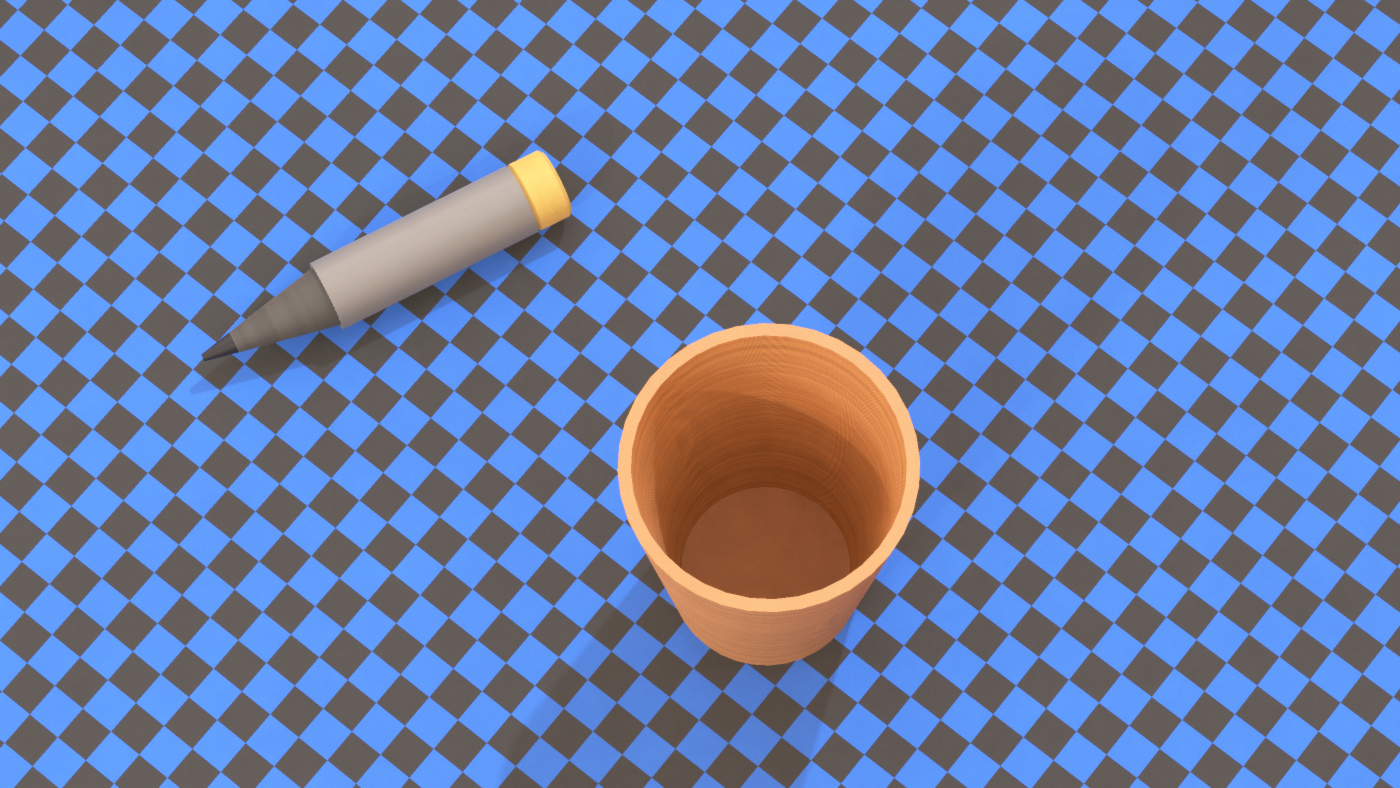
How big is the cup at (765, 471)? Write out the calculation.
Actual size ≈ 7.4 cm
Opposite edges: (677, 609), (847, 345)
Apparent size = √((847 - 677)² + (609 - 345)²) = 314 px
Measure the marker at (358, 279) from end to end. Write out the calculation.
Actual size ≈ 10.0 cm
Opposite edges: (203, 357), (559, 179)
Apparent size = √((559 - 203)² + (357 - 179)²) = 398 px
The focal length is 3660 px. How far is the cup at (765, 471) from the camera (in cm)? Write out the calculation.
Depth = focal length × actual size / apparent size = 3660 × 7.4 / 314 = 86.3 cm
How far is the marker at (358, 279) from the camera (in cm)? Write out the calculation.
Depth = focal length × actual size / apparent size = 3660 × 10.0 / 398 = 92.0 cm
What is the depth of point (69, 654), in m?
0.908
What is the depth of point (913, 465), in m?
0.828
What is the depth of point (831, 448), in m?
0.882
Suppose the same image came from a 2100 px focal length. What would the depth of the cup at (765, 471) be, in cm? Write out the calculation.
Depth = focal length × actual size / apparent size = 2100 × 7.4 / 314 = 49.5 cm
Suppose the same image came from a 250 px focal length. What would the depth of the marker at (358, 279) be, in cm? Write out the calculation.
Depth = focal length × actual size / apparent size = 250 × 10.0 / 398 = 6.3 cm
